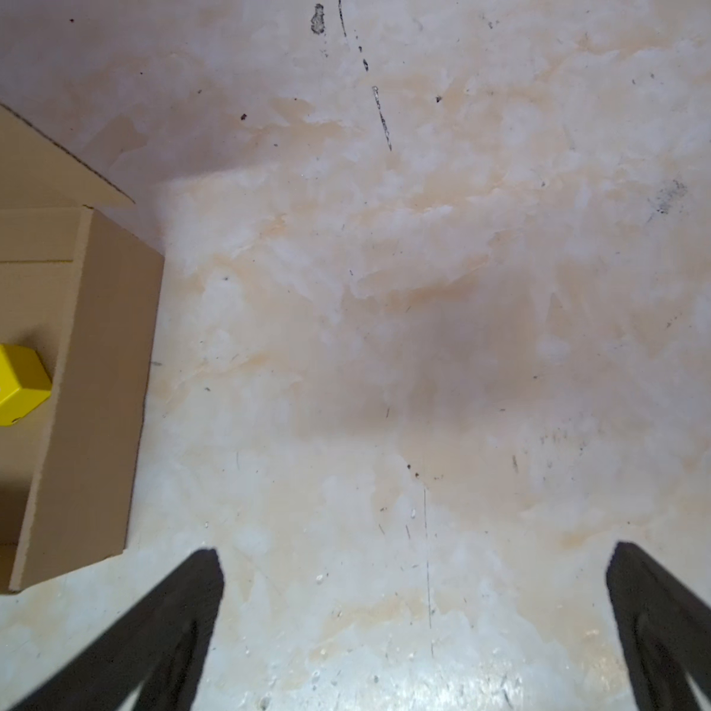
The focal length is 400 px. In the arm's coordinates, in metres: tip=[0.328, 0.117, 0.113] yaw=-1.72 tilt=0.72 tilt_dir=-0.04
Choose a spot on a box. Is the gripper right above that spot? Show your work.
Box: at (98, 399)
Where the gripper would land: (425, 513)
Error right in the picture ≈ -0.153 m
Error up in the picture ≈ 0.051 m
Picture right, in the arm's axes = (cos(yaw), sin(yaw)) = (cos(-1.72), sin(-1.72)) = (-0.149, -0.989)
Picture up, in the arm's axes = (-sin(yaw), cos(yaw)) = (0.989, -0.149)
Move = error right × picture right + error up × picture up = -0.153 × (-0.149, -0.989) + 0.051 × (0.989, -0.149) = (0.073, 0.144) m
Target = tip + move = (0.328, 0.117) + (0.073, 0.144) = (0.401, 0.261) m
Distance to move = √(0.073² + 0.144²) = 0.161 m
Lined up (within 0.02 m)? 0.161 ≥ 0.02, so no
